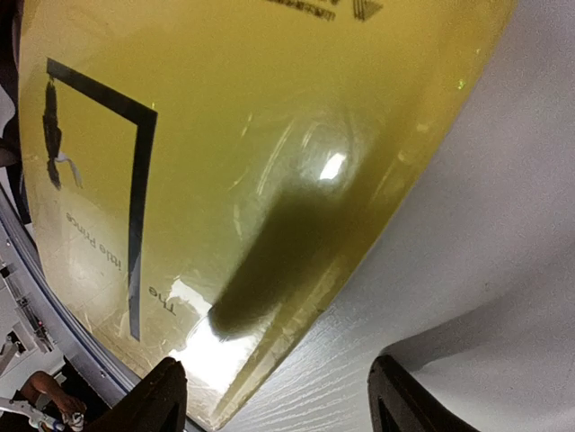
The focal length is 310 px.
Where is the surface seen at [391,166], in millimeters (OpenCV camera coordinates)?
(25, -11, 66)

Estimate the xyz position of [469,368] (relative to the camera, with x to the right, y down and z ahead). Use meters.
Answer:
(0.060, 0.048, 0.078)

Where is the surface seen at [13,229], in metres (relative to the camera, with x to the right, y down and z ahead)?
(-0.361, 0.018, 0.308)

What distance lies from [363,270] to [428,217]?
24 millimetres

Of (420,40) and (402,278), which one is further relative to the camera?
(402,278)

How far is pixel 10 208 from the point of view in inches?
11.62

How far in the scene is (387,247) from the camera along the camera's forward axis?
76 mm

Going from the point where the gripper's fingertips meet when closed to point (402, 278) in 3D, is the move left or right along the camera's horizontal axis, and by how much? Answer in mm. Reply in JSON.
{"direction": "right", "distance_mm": 30}

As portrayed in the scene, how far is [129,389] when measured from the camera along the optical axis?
28.1cm

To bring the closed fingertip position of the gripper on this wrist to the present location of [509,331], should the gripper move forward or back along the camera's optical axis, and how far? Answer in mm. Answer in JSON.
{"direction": "back", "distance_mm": 27}

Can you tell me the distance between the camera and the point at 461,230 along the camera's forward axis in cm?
6.5

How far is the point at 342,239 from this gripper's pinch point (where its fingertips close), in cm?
5.0

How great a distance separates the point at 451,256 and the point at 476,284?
1.1 cm

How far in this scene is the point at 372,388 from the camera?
88mm

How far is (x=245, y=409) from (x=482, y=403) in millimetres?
139

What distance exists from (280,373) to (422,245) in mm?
91

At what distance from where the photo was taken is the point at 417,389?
0.070 meters

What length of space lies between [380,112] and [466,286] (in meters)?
0.049

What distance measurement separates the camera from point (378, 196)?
0.070m

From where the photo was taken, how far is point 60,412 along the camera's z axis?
0.723 metres

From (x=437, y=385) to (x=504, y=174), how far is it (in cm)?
7.5

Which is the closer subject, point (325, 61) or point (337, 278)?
point (325, 61)

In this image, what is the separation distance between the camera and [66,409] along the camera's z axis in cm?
72.9

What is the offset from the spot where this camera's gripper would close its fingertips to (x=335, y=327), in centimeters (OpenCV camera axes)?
(1.6, -1.5, 0.4)
